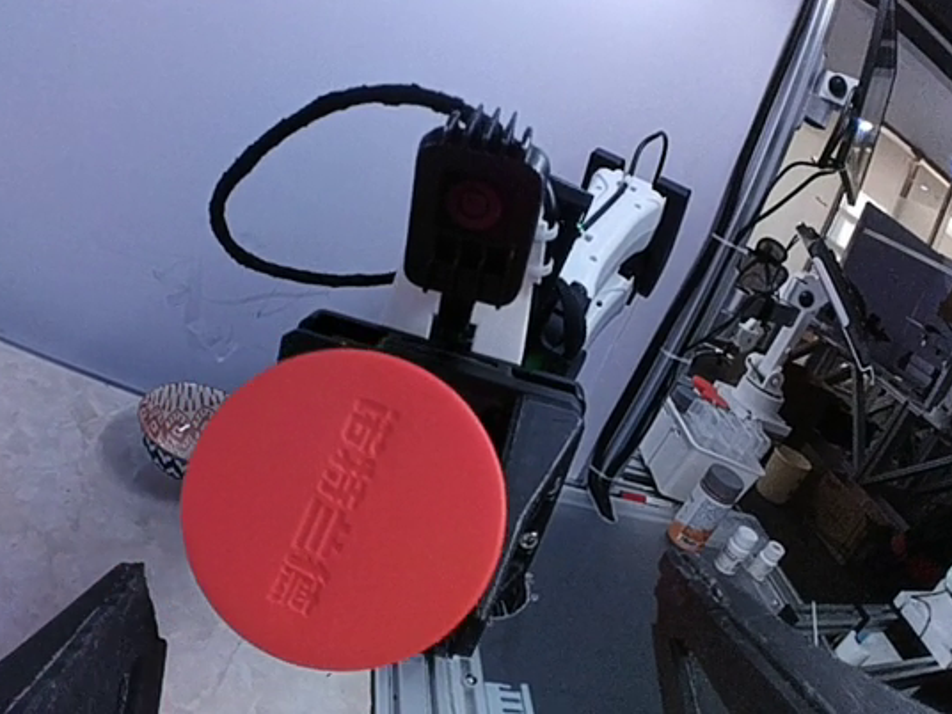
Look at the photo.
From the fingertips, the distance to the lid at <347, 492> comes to 2.3 cm.
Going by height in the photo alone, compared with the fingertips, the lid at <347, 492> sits higher.
